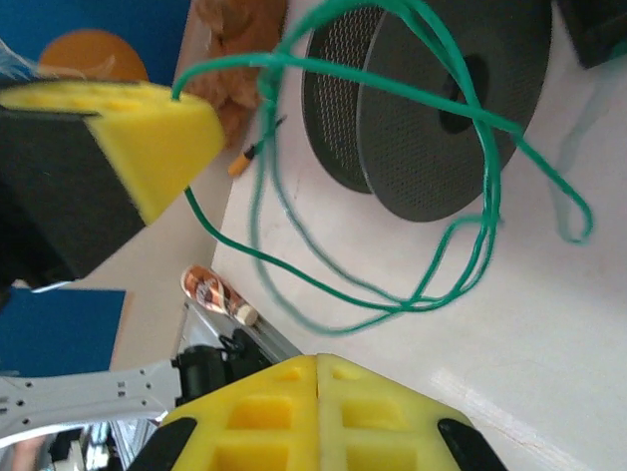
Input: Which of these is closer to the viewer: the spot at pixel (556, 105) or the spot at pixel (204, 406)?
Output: Looks like the spot at pixel (204, 406).
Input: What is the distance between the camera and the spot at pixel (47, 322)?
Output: It's 67.8 cm away.
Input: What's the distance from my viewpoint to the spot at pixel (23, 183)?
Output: It's 11.2 cm away.
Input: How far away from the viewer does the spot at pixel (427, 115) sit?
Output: About 26.6 cm.
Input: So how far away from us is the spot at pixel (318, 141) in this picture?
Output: Close to 30.3 cm.
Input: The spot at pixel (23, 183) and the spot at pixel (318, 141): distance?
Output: Best guess: 21.8 cm.
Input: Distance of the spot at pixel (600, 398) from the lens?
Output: It's 28.2 cm away.
